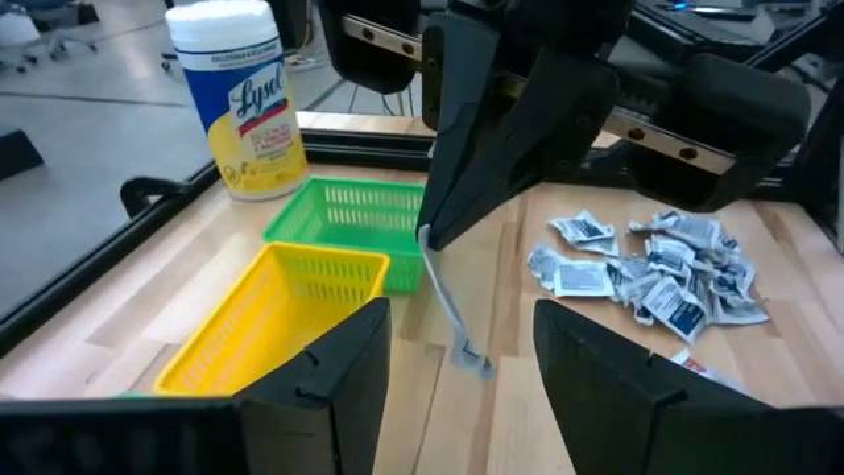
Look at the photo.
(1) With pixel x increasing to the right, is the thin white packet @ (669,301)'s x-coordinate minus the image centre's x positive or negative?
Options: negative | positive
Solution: positive
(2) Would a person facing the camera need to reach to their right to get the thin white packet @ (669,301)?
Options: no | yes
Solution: no
